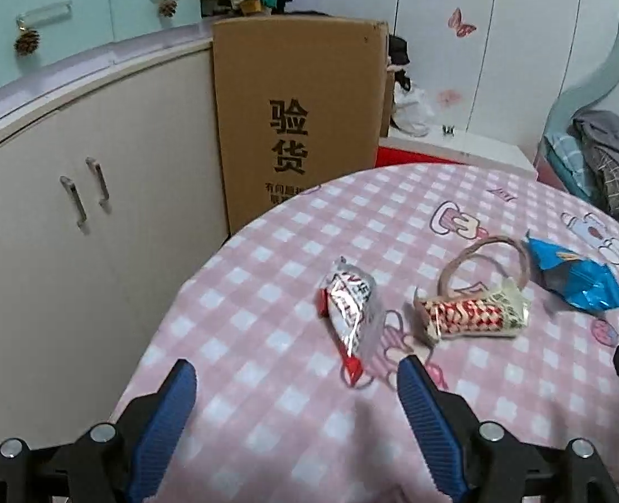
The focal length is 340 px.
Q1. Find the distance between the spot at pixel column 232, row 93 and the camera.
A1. That's 86.5 cm.

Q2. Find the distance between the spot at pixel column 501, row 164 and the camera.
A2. That's 117.2 cm.

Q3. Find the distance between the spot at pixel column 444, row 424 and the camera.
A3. That's 7.6 cm.

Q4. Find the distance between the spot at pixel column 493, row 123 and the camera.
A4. That's 134.9 cm.

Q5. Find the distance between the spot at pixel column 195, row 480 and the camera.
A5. That's 11.3 cm.

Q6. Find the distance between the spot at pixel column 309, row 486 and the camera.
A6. That's 11.5 cm.

